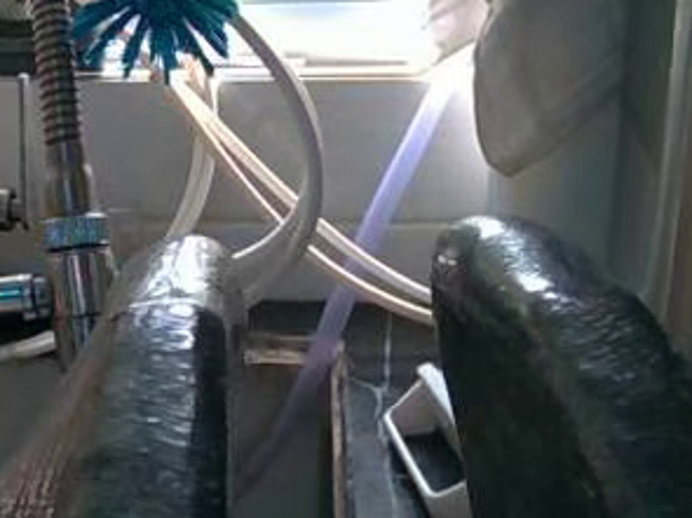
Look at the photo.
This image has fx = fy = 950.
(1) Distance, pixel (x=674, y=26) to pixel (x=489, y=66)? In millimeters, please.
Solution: 70 millimetres
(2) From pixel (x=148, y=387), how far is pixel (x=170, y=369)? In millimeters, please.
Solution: 3 millimetres
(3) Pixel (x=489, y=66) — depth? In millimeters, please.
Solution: 346 millimetres
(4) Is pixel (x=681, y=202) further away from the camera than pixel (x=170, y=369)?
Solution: Yep
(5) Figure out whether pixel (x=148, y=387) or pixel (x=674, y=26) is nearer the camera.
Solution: Pixel (x=148, y=387)
